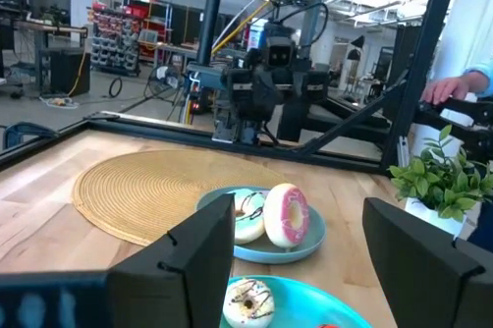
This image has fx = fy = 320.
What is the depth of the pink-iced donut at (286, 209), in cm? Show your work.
Physical size ≈ 7.9 cm
Edge pixels: (286, 184), (286, 247)
Apparent size = 247 - 184 = 63 px
Depth = focal length · physical size / apparent size = 320 · 7.9 / 63 = 40.1 cm
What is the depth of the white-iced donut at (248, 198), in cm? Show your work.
Physical size ≈ 7.4 cm
Edge pixels: (246, 188), (252, 241)
Apparent size = √((252 - 246)² + (241 - 188)²) = 53 px
Depth = focal length · physical size / apparent size = 320 · 7.4 / 53 = 44.7 cm
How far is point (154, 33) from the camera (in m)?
4.199
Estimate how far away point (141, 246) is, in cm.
38.4
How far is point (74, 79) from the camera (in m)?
3.501
